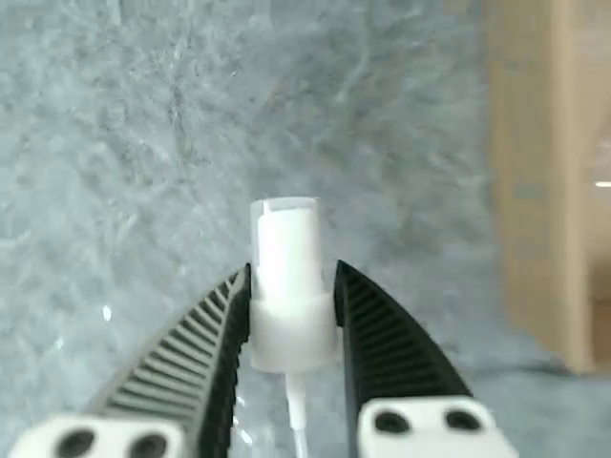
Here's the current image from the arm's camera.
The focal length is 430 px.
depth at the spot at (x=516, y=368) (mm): 185
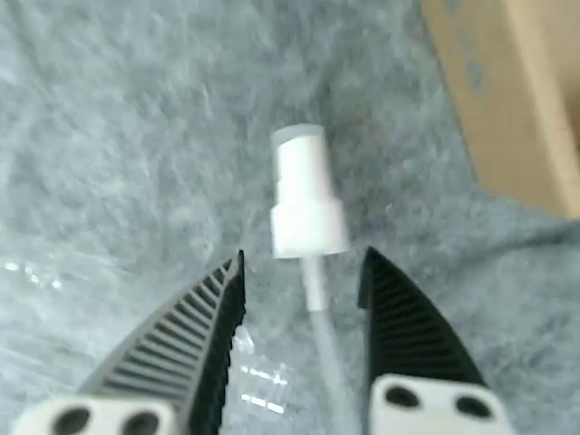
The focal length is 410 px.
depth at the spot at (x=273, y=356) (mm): 160
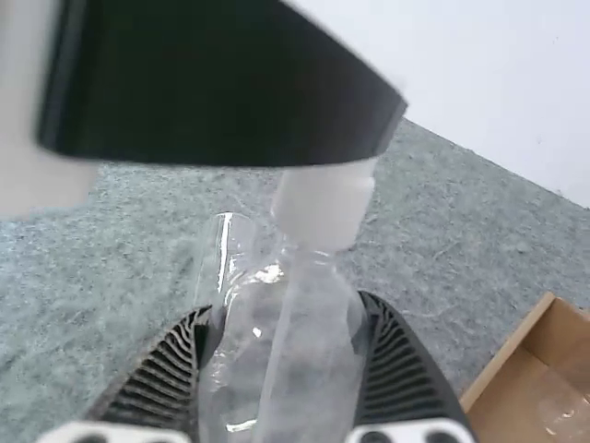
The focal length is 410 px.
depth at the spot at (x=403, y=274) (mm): 321
